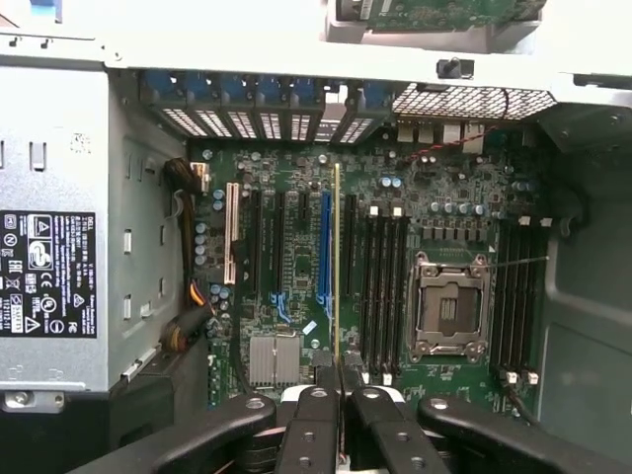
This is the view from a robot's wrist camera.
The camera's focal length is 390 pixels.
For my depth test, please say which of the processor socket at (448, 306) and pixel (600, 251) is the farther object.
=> Probably the processor socket at (448, 306).
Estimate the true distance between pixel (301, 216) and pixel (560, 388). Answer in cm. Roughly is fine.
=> approx 27cm
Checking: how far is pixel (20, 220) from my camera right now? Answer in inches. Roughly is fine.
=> Close to 8in.
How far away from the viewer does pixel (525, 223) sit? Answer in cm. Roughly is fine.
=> 34cm.
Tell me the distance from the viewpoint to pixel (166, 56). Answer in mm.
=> Around 185mm.
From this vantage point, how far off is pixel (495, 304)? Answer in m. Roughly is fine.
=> About 0.36m from the camera.
